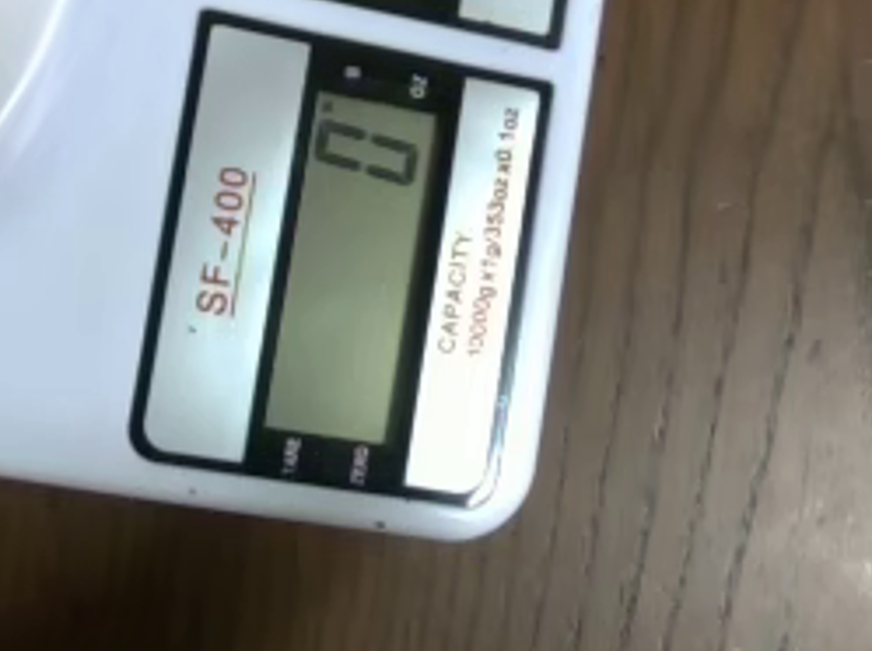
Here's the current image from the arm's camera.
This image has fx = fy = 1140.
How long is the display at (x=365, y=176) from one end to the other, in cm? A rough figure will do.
Probably 5 cm.
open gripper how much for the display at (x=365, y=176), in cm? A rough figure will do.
Approximately 2 cm.
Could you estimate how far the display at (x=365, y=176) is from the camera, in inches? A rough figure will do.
The display at (x=365, y=176) sits about 7 in away.
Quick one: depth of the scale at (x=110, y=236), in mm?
Estimated at 167 mm.
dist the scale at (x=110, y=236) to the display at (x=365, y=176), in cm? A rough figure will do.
Looks like 4 cm.
